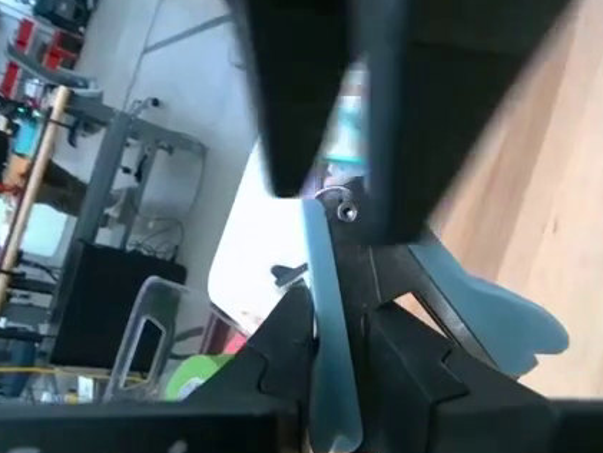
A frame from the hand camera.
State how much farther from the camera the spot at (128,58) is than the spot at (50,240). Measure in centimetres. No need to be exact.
86

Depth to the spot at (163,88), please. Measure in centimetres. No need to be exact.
364

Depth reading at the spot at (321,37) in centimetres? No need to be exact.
10

